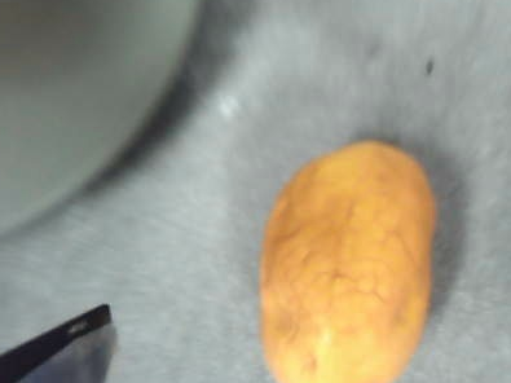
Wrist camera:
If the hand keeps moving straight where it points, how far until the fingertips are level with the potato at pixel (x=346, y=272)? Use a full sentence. Along the gripper's pointing direction, the potato at pixel (x=346, y=272) lies ahead of the fingertips by 4.4 centimeters.
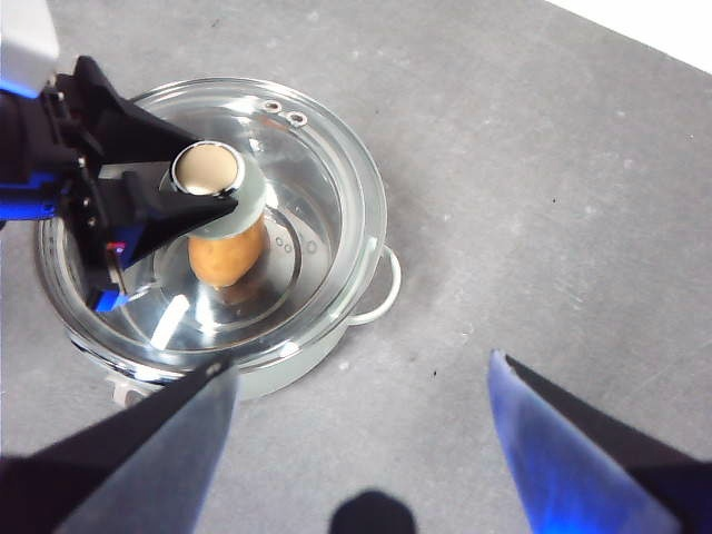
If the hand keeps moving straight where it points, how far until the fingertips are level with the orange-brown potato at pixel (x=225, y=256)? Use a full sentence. Along the gripper's pointing direction, the orange-brown potato at pixel (x=225, y=256) lies ahead of the fingertips by 25.5 centimeters.
